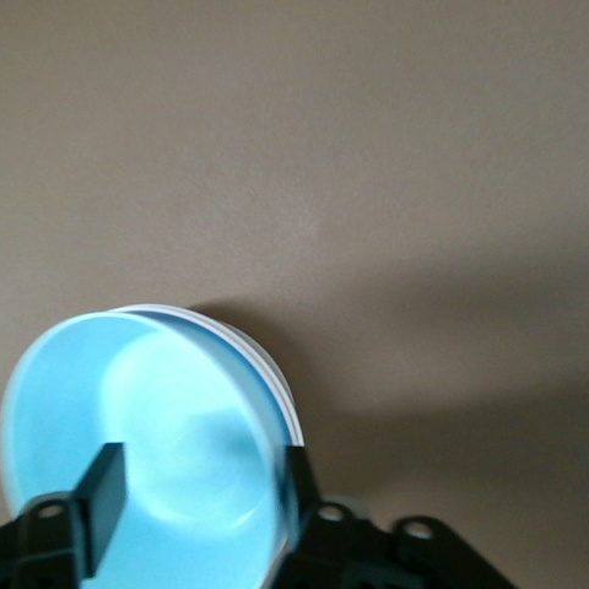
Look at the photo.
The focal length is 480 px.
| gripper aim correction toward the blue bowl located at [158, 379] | 0.024 meters left / 0.016 meters up |
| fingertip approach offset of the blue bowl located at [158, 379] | 0.054 meters |
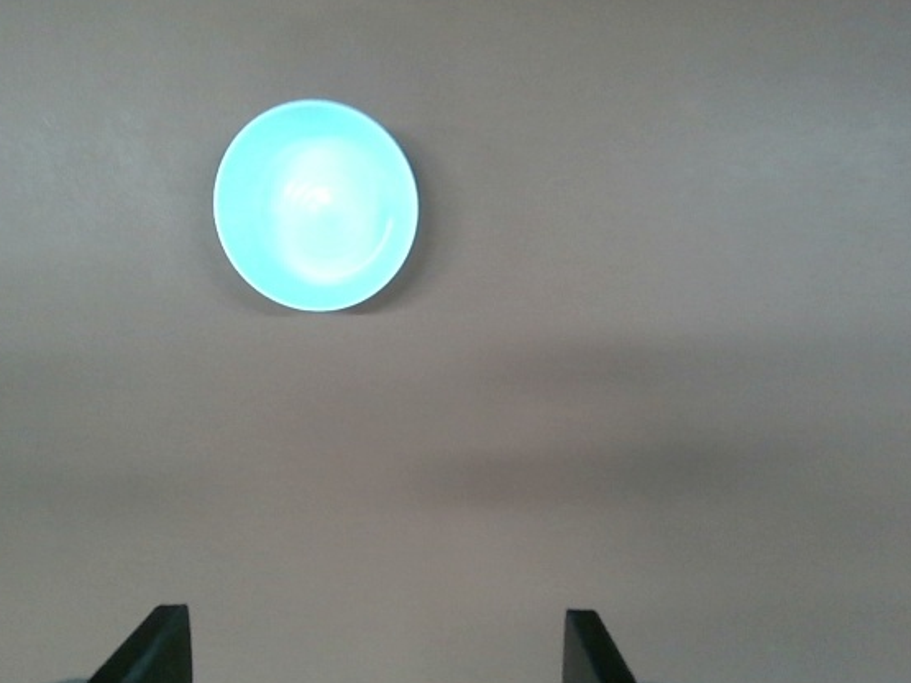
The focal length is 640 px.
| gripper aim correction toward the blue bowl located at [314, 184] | 0.058 meters left / 0.163 meters up |
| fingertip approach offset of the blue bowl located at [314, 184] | 0.264 meters |
